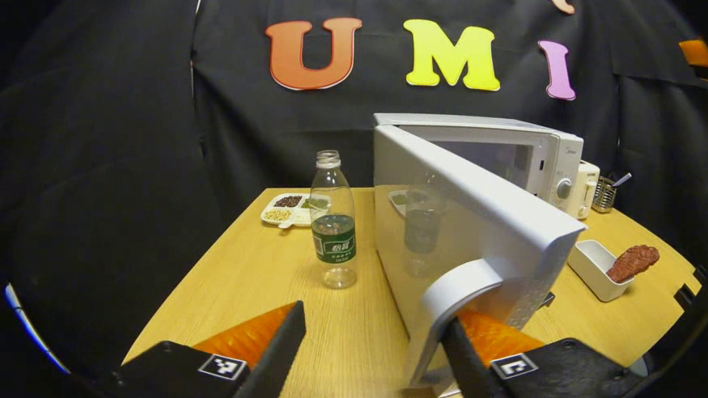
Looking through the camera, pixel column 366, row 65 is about 71.5cm away.
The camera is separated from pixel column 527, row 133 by 36.8cm.
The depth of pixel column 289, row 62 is 68.2cm.
